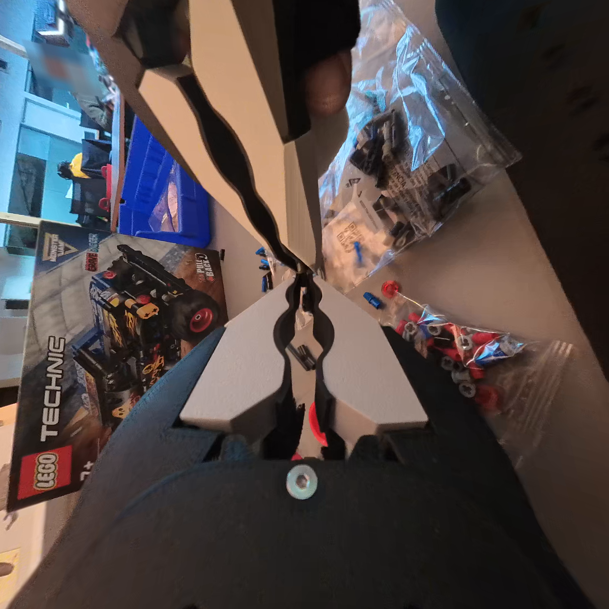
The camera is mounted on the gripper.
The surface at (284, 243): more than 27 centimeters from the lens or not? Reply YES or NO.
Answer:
NO
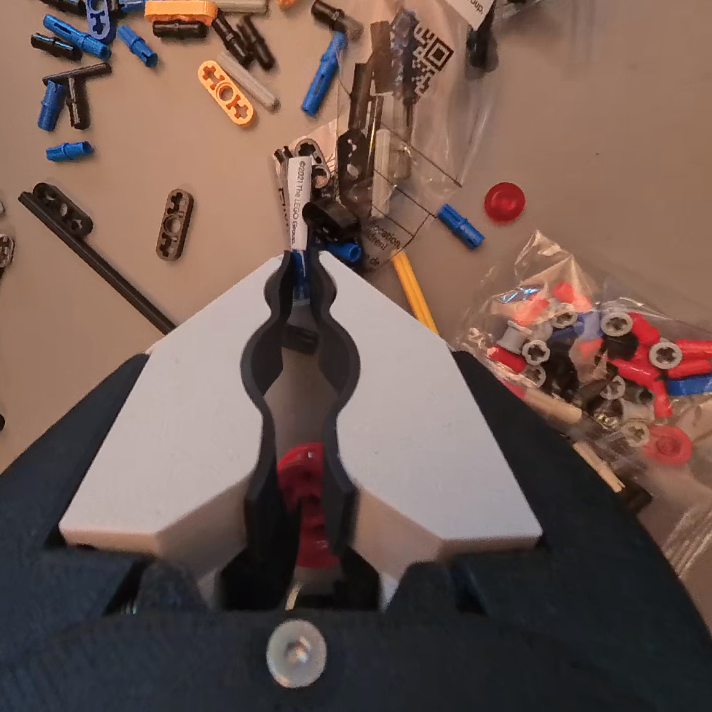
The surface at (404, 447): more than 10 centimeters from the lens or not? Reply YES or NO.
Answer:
NO
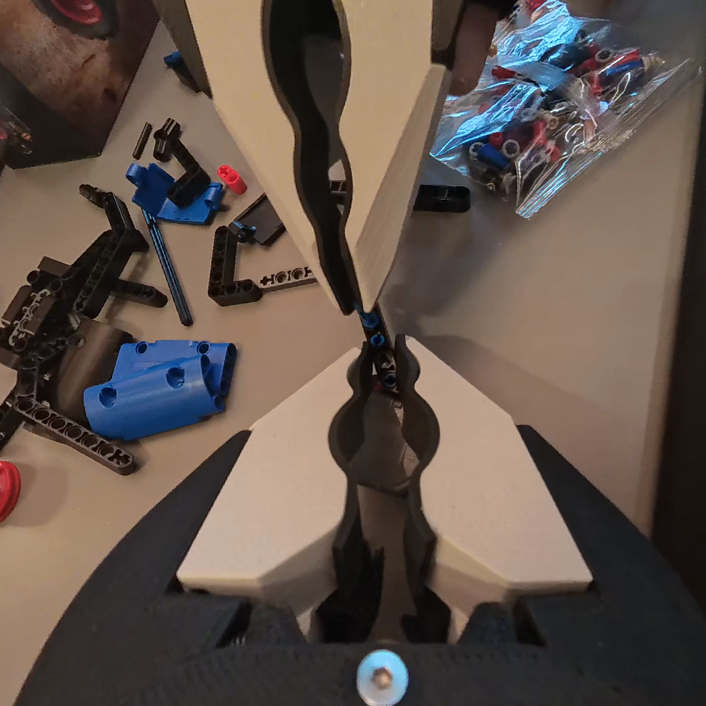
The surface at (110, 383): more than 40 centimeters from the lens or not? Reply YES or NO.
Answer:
NO
